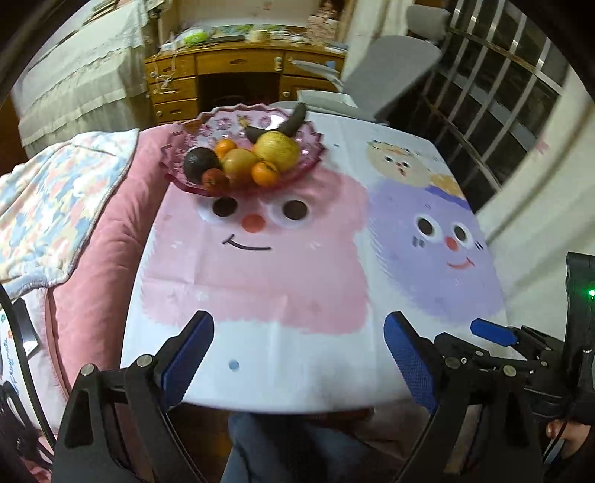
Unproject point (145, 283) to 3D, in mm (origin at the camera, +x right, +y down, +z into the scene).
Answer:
(-210, 42, 268)

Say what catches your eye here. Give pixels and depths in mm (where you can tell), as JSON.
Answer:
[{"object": "pink glass fruit bowl", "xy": [178, 175]}, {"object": "barred window", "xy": [502, 93]}, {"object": "cartoon-face cloth", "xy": [260, 268], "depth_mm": 302}, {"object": "dark banana", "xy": [288, 123], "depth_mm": 367}, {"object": "patterned blanket", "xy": [55, 201]}, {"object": "wooden desk", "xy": [222, 82], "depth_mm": 1238}]

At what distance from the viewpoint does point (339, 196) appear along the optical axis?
15.15 inches

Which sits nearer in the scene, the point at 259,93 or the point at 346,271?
the point at 346,271

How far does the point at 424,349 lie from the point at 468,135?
798mm

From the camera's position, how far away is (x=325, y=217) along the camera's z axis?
14.08 inches

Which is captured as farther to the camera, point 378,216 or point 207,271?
point 378,216

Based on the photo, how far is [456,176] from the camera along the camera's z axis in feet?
2.005

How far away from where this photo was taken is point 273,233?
0.331 metres

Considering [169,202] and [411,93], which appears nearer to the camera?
[169,202]

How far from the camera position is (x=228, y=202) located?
13.78 inches

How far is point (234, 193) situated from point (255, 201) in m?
0.086

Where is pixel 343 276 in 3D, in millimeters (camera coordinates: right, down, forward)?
(64, 33, 310)

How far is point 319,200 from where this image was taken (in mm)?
374

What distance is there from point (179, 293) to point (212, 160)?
0.186 m

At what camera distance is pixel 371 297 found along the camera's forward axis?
0.984 feet

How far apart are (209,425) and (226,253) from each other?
2.707ft

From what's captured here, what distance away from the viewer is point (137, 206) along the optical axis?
498mm
